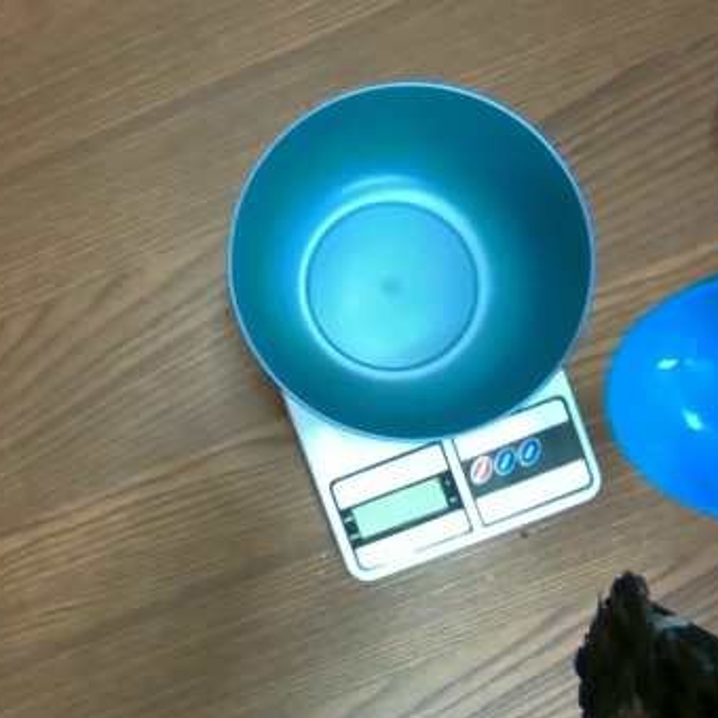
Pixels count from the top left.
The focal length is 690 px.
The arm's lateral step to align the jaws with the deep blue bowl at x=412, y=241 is 0.075 m right.
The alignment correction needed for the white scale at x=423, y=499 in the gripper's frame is 0.083 m right and 0.157 m down.
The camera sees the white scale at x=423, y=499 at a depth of 0.387 m.
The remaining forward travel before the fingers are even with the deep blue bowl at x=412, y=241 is 0.304 m.
